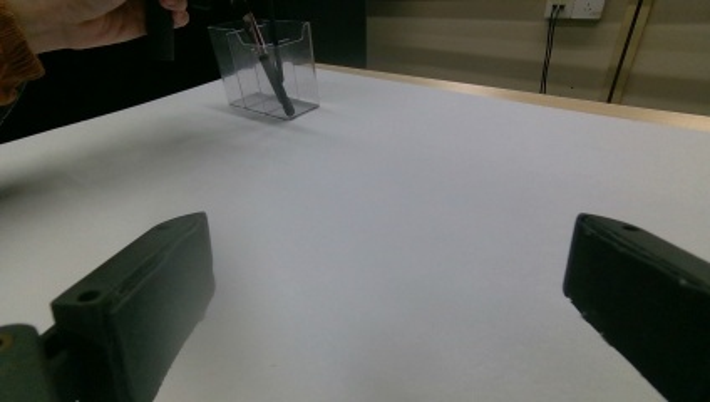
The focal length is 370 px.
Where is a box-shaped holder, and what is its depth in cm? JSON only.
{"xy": [267, 67], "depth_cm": 41.3}
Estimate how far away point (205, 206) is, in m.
0.30
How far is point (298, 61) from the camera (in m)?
0.42
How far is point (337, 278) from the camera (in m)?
0.22
